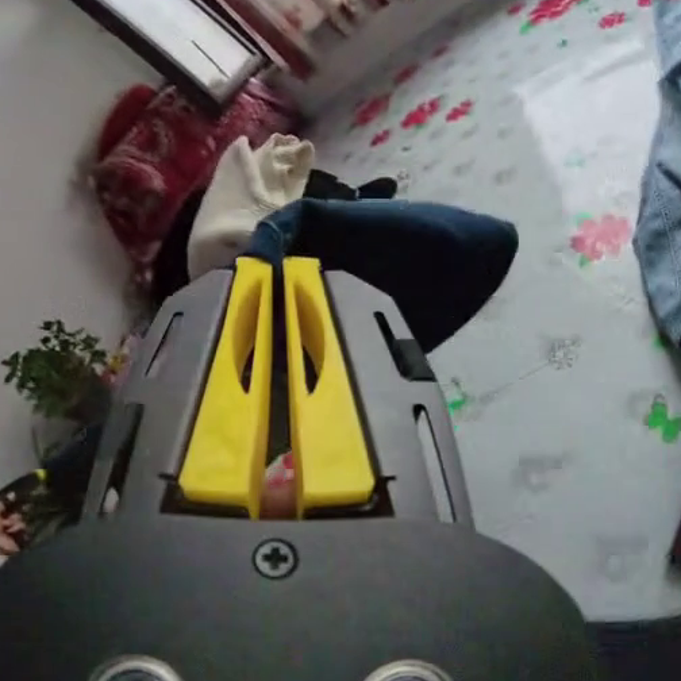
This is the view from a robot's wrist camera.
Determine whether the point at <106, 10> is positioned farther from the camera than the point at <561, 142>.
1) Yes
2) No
1) Yes
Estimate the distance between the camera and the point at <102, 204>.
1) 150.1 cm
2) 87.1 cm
1) 150.1 cm
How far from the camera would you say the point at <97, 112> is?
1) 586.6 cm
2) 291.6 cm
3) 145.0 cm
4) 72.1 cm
3) 145.0 cm
